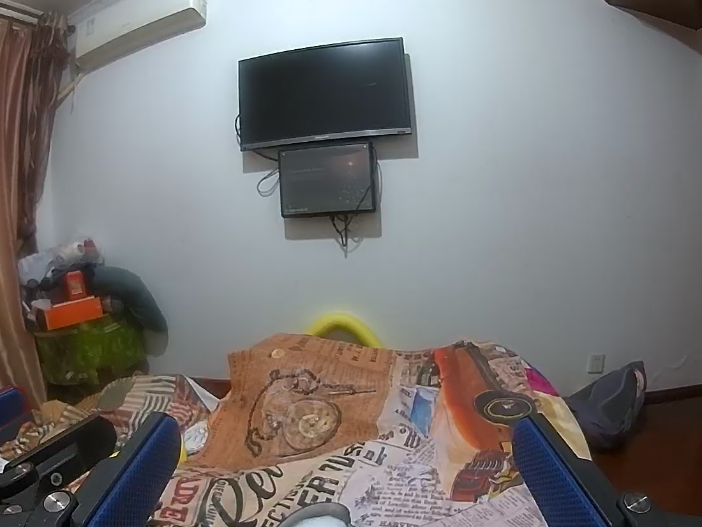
To tow the air conditioner farther from the dark television, which way should the robot drag it, left or right?

left

In the camera image, which way should you move to go from the dark television toward the air conditioner, right or left?

left

